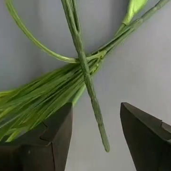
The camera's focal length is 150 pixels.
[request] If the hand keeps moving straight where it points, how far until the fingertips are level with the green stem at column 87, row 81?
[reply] Around 1.3 inches.
